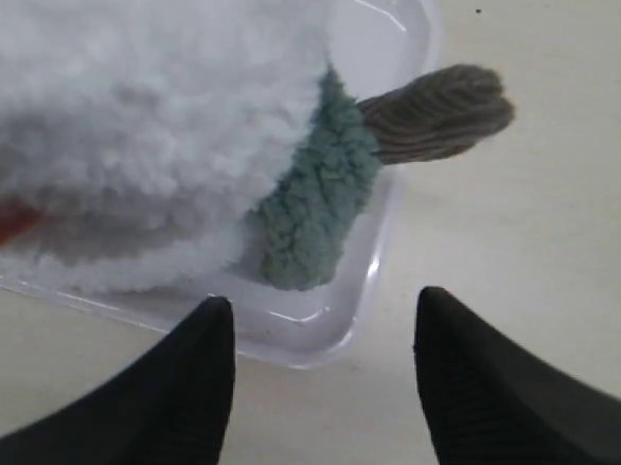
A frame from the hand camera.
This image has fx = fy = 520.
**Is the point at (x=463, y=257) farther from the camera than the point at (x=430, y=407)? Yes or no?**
Yes.

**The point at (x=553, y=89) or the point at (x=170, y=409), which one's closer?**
Comparing the point at (x=170, y=409) and the point at (x=553, y=89), the smaller distance from the camera belongs to the point at (x=170, y=409).

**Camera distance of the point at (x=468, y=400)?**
The point at (x=468, y=400) has a depth from the camera of 88 millimeters.

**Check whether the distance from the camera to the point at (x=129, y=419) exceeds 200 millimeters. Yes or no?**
No.

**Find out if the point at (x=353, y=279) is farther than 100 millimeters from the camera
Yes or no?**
Yes.

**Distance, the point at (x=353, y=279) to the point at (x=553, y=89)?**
The point at (x=553, y=89) lies at a distance from the point at (x=353, y=279) of about 156 millimeters.

